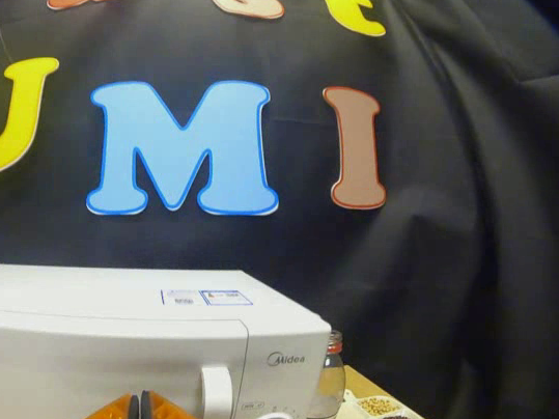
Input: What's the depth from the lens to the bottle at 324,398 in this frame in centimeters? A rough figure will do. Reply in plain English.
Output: The z-distance from the camera to the bottle at 324,398 is 29 cm.
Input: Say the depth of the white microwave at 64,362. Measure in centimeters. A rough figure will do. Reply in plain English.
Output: The z-distance from the camera to the white microwave at 64,362 is 17 cm.
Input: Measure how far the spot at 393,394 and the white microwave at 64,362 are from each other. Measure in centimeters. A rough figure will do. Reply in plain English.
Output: Going straight from the spot at 393,394 to the white microwave at 64,362 covers 76 cm.
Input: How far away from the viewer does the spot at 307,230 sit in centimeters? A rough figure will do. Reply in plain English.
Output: The spot at 307,230 lies at roughly 64 cm from the camera.
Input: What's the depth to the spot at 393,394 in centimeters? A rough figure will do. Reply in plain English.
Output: The estimated depth of the spot at 393,394 from the camera is 67 cm.
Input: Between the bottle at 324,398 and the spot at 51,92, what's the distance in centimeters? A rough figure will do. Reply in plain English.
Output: Measured in 3D, the distance from the bottle at 324,398 to the spot at 51,92 is 72 cm.
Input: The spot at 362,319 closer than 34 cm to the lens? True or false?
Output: false
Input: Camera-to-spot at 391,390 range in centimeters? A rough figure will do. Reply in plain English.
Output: The spot at 391,390 has a depth from the camera of 67 cm.
